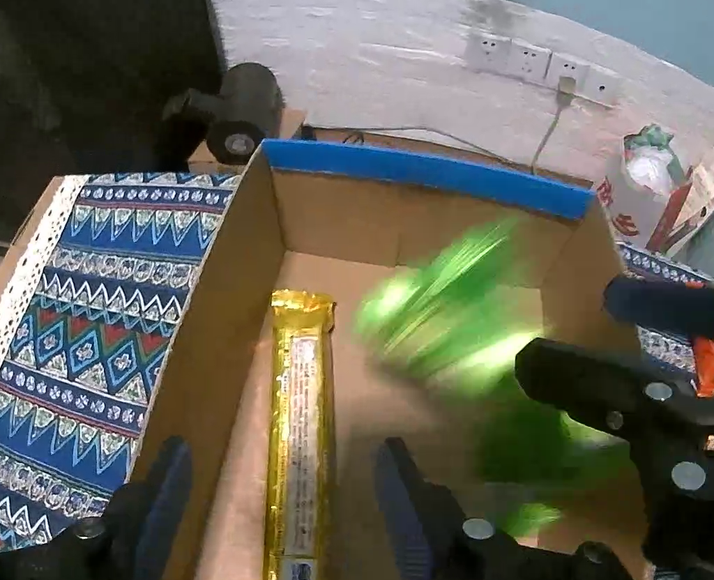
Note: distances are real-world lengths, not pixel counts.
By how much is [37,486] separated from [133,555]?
26.3 cm

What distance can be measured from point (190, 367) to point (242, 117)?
0.637m

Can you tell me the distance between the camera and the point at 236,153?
2.468 ft

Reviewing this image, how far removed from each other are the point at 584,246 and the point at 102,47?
603mm

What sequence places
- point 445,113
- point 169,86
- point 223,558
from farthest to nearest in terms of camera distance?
point 445,113 → point 169,86 → point 223,558

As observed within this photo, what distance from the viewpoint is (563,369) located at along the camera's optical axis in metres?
0.115

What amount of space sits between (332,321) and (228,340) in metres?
0.083

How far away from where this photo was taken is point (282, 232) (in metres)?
0.329

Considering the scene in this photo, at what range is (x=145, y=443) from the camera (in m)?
0.153

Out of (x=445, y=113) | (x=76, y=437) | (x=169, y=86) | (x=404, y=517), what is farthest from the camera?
(x=445, y=113)

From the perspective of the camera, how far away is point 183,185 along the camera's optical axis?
0.374 metres

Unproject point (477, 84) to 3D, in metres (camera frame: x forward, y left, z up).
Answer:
(0.805, -0.266, 0.430)

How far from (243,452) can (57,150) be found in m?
0.471

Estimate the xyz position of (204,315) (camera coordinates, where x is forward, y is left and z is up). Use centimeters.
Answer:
(20.8, 7.7, -1.2)

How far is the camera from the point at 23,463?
230 millimetres

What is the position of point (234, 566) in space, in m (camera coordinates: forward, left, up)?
(0.212, 0.068, -0.167)

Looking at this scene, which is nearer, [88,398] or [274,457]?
[274,457]

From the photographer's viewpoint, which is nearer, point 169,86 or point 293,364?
point 293,364

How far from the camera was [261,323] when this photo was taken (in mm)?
306

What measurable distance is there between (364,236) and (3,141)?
0.494 meters

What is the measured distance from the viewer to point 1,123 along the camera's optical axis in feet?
1.220

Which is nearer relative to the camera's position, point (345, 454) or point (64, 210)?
point (345, 454)

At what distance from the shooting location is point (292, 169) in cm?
27.7
